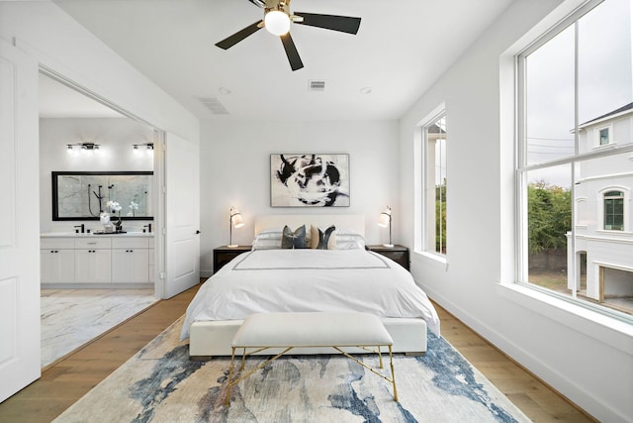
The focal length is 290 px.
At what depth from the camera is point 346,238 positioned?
4.26m

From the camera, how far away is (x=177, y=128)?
4137 mm

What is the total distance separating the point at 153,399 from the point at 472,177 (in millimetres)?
3039

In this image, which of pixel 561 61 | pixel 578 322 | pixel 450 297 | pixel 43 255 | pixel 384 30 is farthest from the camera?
pixel 43 255

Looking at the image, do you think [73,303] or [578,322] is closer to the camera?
[578,322]

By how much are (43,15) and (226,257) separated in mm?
3130

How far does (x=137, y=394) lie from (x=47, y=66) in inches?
93.4

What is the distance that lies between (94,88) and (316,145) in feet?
9.84

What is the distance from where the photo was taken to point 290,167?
479 centimetres

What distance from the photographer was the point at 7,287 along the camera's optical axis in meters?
1.79

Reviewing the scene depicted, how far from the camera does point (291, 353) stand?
88.0 inches

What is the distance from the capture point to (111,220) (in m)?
4.71

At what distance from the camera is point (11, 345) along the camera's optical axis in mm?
1801

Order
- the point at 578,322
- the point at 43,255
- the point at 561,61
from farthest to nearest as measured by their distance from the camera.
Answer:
the point at 43,255
the point at 561,61
the point at 578,322

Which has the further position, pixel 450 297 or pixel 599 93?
pixel 450 297

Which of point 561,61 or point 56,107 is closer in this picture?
point 561,61

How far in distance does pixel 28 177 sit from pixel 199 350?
166 centimetres

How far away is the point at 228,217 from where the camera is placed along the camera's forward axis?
4820 mm

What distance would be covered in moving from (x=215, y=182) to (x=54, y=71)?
2715 millimetres

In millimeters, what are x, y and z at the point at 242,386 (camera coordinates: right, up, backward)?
(-476, -1131, -1871)

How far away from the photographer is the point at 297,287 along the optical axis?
228 centimetres

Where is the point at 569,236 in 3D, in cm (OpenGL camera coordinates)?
(166, -16, -190)

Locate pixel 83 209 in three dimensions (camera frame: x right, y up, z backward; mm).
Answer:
(-3758, 32, -4672)
